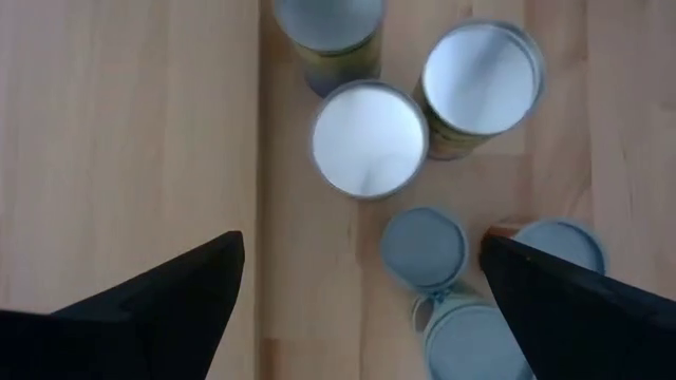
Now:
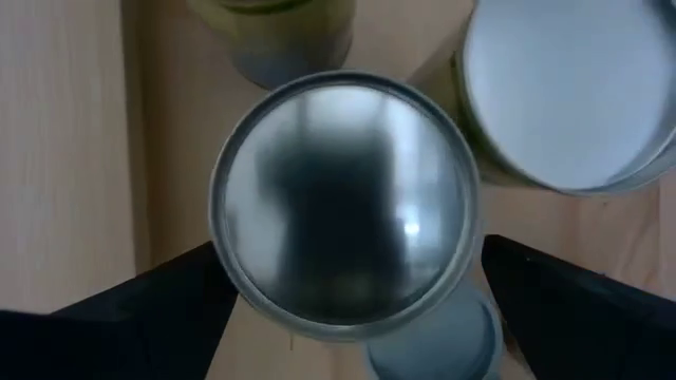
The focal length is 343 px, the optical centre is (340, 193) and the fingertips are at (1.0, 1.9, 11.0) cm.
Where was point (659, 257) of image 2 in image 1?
[592, 201]
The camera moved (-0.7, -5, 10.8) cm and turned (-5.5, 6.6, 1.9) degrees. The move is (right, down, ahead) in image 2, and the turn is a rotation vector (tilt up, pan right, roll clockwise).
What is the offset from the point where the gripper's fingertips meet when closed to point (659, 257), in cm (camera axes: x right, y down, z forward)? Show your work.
Same point in image 1: (592, 201)
Lens distortion: small
Corrected for the turn = (592, 201) rotated by (5.5, -6.6, -1.9) degrees = (536, 161)
Disparity in x = 536 - 659 = -123 px
Pixels from centre = 536 - 340 = 196 px
Depth = (focal length * move right - pixels from centre * move ahead) / disparity = (343 * (-0.7) - 196 * 10.8) / (-123) = (-240.1 - 2116.8) / (-123) = -2356.9 / (-123) = 19.2 cm
Right of the camera ≈ 18.1 cm
Down from the camera ≈ 3.6 cm
Offset = (right, down, depth) - fingertips = (18.1, 3.6, 19.2) - (1.0, 1.9, 11.0) = (17.1, 1.7, 8.2) cm
Is that point where the fingertips would close? no
